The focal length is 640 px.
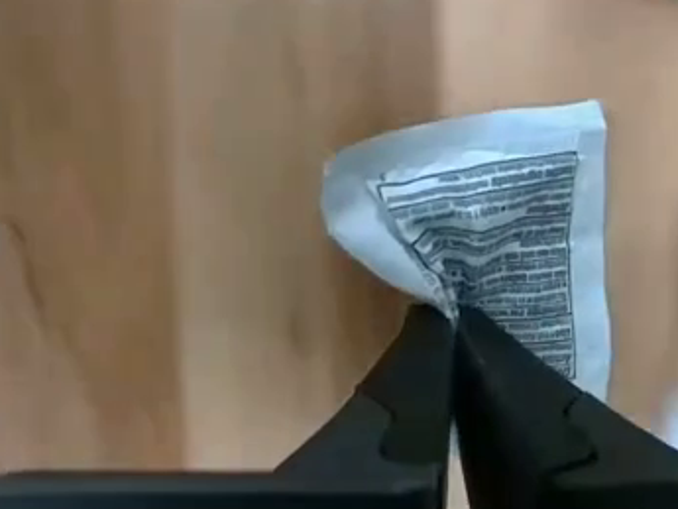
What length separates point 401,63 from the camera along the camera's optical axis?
0.09 m

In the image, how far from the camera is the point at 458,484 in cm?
10.1

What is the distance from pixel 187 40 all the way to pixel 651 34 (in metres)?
0.07

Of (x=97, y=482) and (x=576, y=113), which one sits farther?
(x=576, y=113)

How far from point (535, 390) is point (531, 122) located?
0.135ft

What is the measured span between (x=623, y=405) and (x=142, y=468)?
7.7cm

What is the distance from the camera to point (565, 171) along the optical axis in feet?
0.31

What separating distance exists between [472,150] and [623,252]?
29 millimetres

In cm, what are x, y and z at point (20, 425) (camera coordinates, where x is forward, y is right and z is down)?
(10.0, -4.7, 2.5)

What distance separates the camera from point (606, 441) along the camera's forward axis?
0.06m

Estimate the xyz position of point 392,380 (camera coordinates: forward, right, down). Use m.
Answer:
(0.078, 0.007, 0.015)

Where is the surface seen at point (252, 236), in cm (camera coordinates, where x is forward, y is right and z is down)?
(9.5, -1.2, -0.3)

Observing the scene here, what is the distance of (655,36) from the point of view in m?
0.09

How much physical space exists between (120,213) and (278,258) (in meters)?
0.02

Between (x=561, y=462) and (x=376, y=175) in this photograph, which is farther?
(x=376, y=175)

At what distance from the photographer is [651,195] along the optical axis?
9.5 centimetres

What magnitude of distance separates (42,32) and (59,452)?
61 mm

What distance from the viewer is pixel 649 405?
10.1cm

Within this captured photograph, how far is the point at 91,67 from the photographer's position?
9.1 centimetres

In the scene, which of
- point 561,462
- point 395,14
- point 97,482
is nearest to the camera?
point 97,482

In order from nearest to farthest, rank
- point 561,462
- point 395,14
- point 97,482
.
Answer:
point 97,482, point 561,462, point 395,14

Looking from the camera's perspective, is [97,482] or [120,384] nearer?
[97,482]

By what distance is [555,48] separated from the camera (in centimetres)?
9.1
